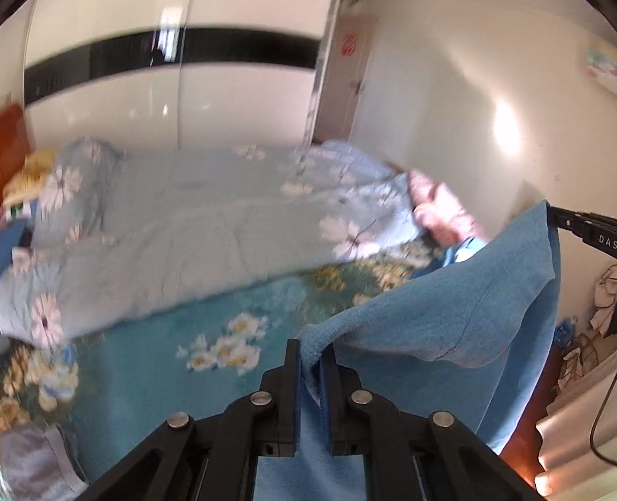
Estimate the distance from the camera to the blue garment near (458, 310). Answer in a sentence. The blue garment near (458, 310) sits 113 mm from the camera.
Would you say the bed near (142, 370) sits under 1000 mm away from the camera? yes
What's the depth to the spot at pixel (250, 359)? Answer in a sentence. In camera coordinates, the spot at pixel (250, 359) has a depth of 540 mm.
What's the distance to the spot at pixel (306, 199) from the camera position? Answer in a sentence. Measured from the camera, the spot at pixel (306, 199) is 997 mm away.
What is the distance between the camera and the spot at pixel (140, 320)? Answer in a sentence. Seen from the camera, the spot at pixel (140, 320) lies at a depth of 556 mm.
Can you see whether the spot at pixel (469, 92) or the spot at pixel (363, 242) is farther from the camera? Answer in a sentence. When the spot at pixel (469, 92) and the spot at pixel (363, 242) are compared by camera distance, the farther is the spot at pixel (469, 92).
What's the depth to the spot at pixel (388, 248)? Answer in a sentence. The camera sees the spot at pixel (388, 248) at a depth of 963 mm.
What is the depth value of the spot at pixel (477, 119)? Answer in a sentence. From where the picture was taken, the spot at pixel (477, 119) is about 2056 mm away.
